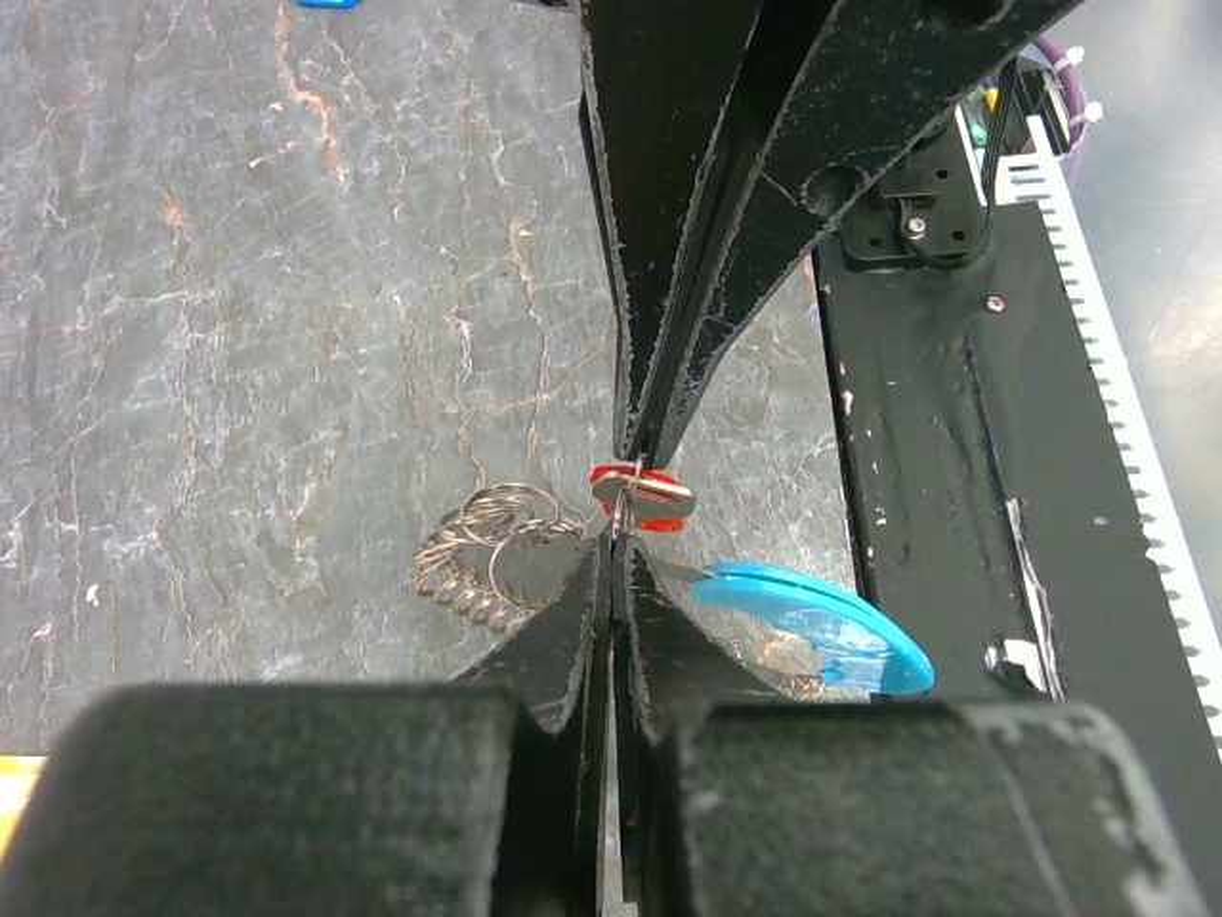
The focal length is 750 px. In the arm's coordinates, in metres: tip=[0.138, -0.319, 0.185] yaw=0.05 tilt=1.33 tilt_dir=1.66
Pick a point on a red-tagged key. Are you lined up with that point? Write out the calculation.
Red-tagged key: at (640, 493)
Going straight down, the gripper lands at: (678, 687)
Gap right in the picture ≈ 0.006 m (measured parallel to the ground, though from here the point appears left of the landing spot)
Gap up in the picture ≈ 0.014 m
Picture right, in the arm's axes = (cos(yaw), sin(yaw)) = (cos(0.05), sin(0.05)) = (0.999, 0.050)
Picture up, in the arm's axes = (-sin(yaw), cos(yaw)) = (-0.050, 0.999)
Move = gap right × picture right + gap up × picture up = 0.006 × (0.999, 0.050) + 0.014 × (-0.050, 0.999) = (0.005, 0.014) m
Goal = tip + move = (0.138, -0.319) + (0.005, 0.014) = (0.143, -0.305) m
Length of the move = √(0.005² + 0.014²) = 0.015 m
Lined up (within 0.02 m)? 0.015 < 0.02, so yes
